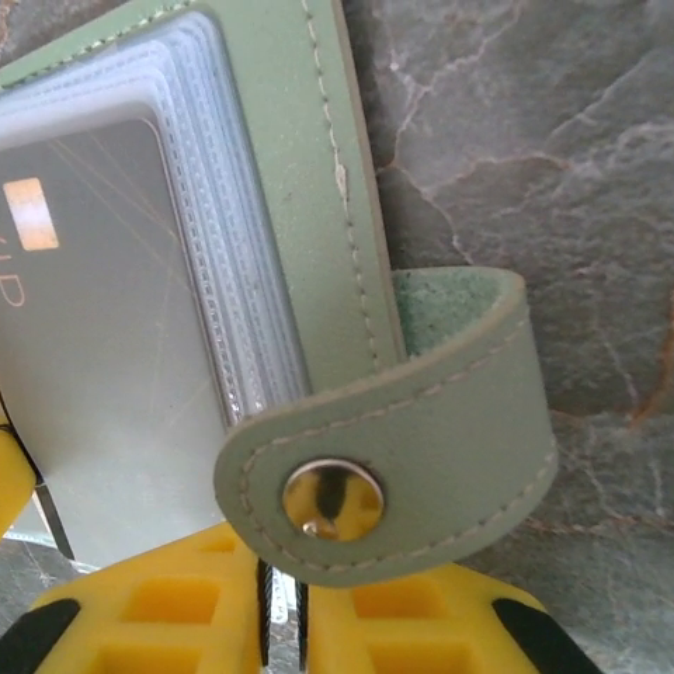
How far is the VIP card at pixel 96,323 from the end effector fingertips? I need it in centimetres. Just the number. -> 4.9
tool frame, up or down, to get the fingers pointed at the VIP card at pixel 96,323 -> up
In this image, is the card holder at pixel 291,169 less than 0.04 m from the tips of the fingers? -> No
